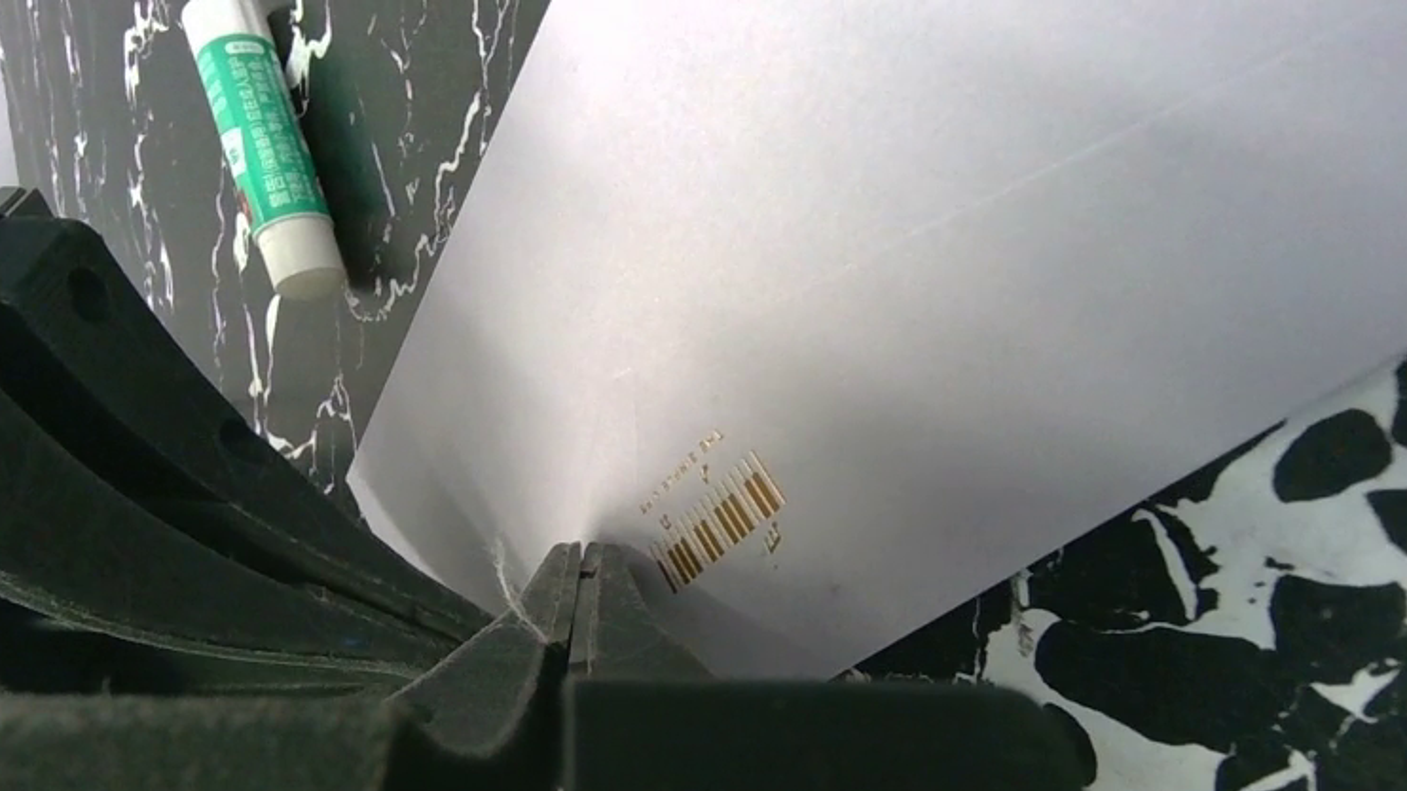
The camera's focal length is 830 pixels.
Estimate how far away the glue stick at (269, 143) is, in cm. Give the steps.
Actual span ≈ 2.0 cm
Opposite edges: (225, 158), (301, 134)
Apparent span = sqrt((301 - 225)^2 + (158 - 134)^2) = 80 px
Distance from the camera = focal length * actual span / apparent span = 830 * 2.0 / 80 = 20.8 cm
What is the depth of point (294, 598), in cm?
13.6
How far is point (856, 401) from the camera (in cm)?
10.9
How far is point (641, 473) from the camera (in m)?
0.142
